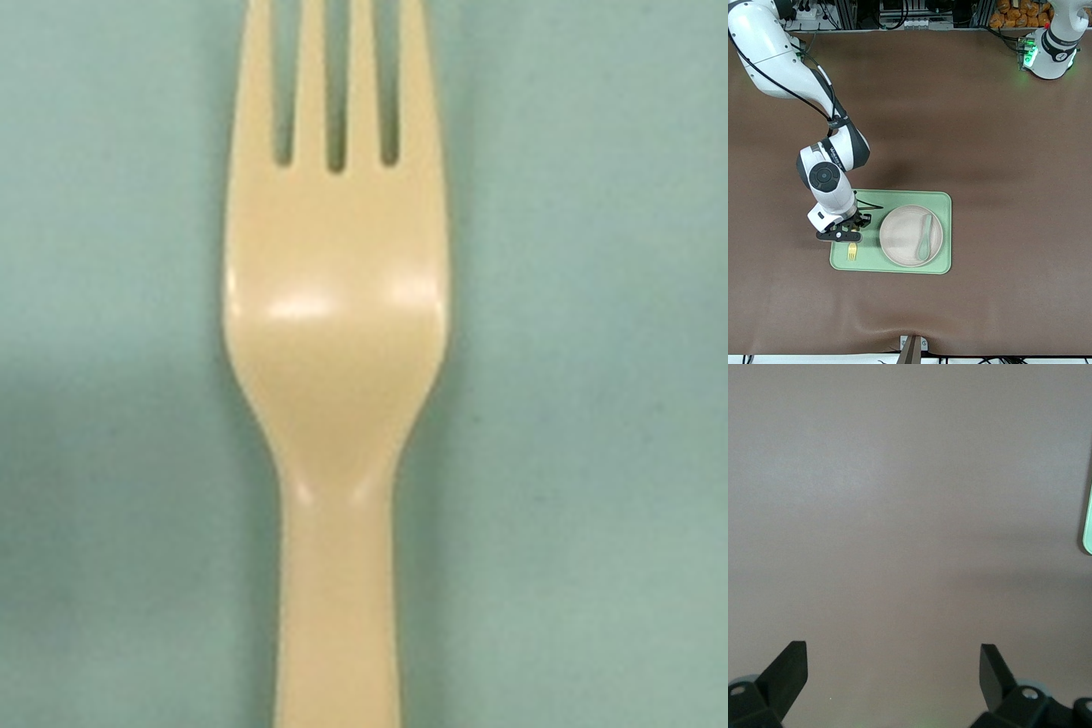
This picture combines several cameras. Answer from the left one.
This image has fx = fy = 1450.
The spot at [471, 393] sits 167 millimeters from the camera.
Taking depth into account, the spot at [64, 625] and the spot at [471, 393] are 55 millimeters apart.
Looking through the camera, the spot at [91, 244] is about 169 millimeters away.
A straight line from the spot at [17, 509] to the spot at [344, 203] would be 53 millimeters long.
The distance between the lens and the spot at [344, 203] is 156 millimeters.
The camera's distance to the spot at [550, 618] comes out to 167 millimeters.
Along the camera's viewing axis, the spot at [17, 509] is 170 millimeters out.
